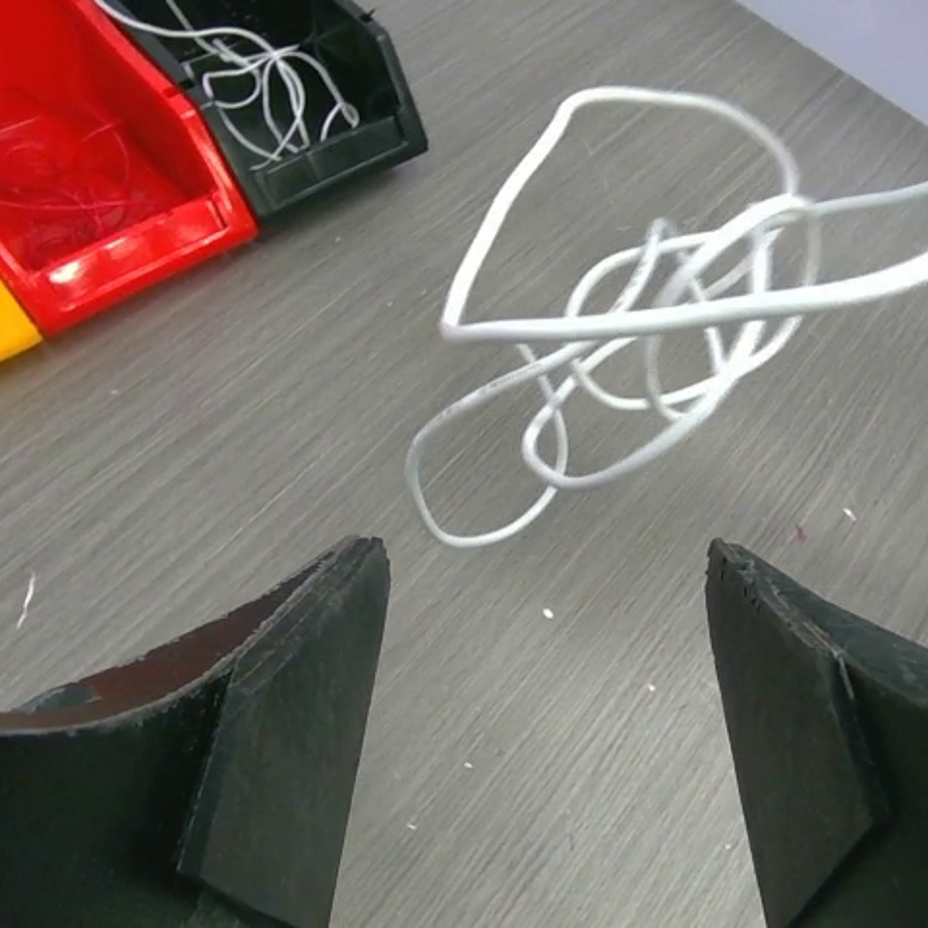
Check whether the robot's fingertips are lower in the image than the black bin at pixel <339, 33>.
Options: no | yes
yes
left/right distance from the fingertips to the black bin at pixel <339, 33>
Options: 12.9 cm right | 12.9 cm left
12.9 cm left
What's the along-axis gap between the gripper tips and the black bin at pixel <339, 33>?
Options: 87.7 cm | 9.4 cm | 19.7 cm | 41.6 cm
41.6 cm
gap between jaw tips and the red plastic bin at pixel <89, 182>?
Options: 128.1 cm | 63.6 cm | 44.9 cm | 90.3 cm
44.9 cm
